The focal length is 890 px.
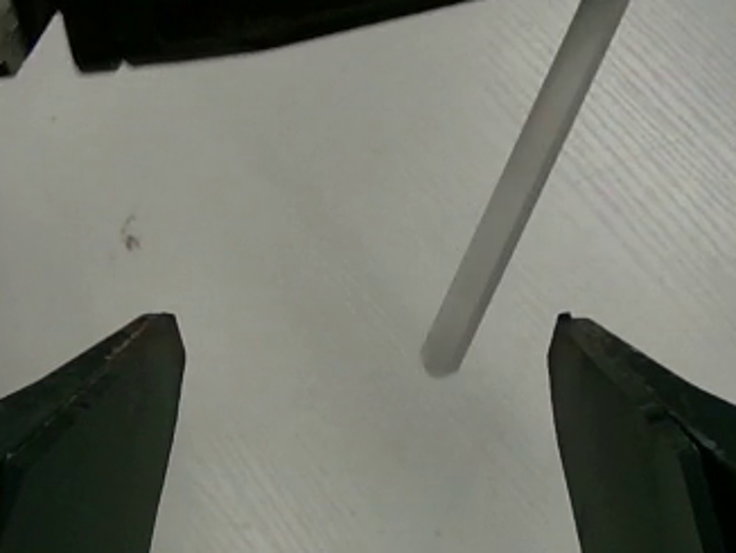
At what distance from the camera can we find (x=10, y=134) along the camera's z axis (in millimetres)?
454

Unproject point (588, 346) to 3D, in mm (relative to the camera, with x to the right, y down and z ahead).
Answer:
(31, 10, 125)

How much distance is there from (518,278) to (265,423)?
0.12 metres

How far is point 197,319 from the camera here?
1.332 feet

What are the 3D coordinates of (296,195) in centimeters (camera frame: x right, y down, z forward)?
(-3.2, -3.7, 40.3)

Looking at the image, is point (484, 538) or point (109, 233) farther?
point (109, 233)

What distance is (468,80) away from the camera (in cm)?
38.9

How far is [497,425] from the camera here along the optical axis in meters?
0.36

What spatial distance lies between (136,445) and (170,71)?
337 mm

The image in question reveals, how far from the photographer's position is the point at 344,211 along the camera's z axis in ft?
1.29

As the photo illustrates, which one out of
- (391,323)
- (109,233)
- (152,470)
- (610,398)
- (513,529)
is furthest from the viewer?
(109,233)

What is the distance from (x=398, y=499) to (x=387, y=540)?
0.02 m

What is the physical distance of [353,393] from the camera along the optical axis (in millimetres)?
380

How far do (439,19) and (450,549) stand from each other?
227 millimetres

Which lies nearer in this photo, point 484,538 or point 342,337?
point 484,538

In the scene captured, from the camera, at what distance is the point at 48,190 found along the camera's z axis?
0.44 m

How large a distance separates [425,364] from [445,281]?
0.04m

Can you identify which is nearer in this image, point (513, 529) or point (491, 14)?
point (513, 529)

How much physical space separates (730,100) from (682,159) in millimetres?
31

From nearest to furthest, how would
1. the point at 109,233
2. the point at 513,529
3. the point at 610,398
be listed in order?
1. the point at 610,398
2. the point at 513,529
3. the point at 109,233

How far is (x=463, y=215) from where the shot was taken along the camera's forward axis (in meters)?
0.38

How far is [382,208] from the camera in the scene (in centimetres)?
39.0

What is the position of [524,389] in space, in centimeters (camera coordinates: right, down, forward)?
(6.3, 4.5, 36.1)
